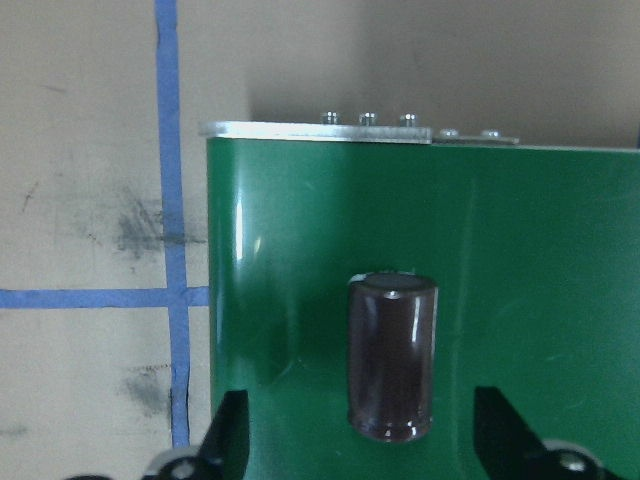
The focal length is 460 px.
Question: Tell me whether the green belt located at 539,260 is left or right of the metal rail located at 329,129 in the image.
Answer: right

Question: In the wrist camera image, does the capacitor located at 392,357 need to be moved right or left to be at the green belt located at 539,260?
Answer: right

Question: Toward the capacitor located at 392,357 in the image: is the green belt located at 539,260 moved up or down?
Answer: down

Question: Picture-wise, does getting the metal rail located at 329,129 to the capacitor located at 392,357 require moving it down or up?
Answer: down

